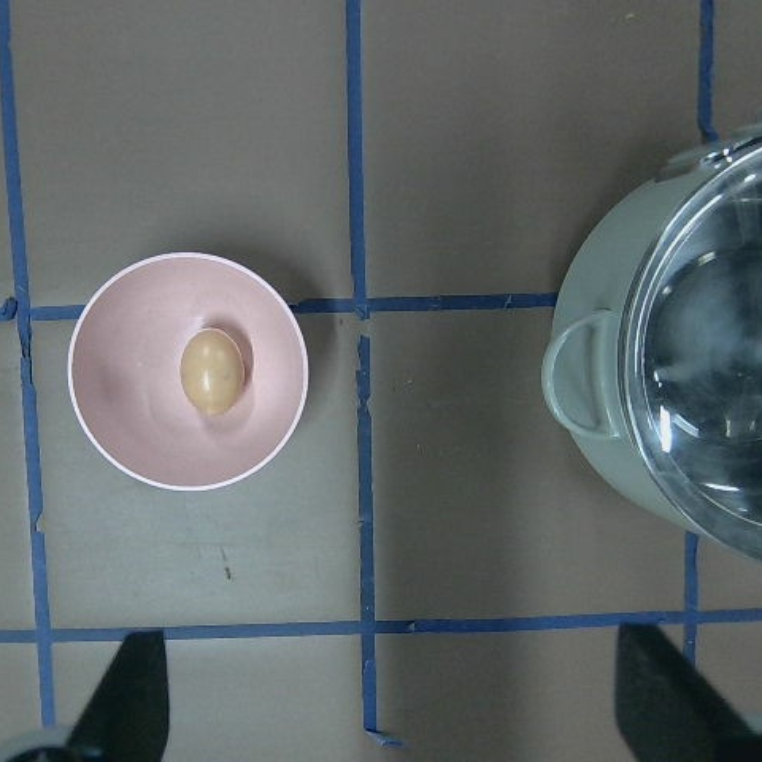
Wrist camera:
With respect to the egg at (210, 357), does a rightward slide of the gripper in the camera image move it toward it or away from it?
away from it

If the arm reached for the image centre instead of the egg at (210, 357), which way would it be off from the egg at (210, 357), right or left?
right

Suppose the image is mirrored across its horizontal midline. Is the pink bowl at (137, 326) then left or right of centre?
left

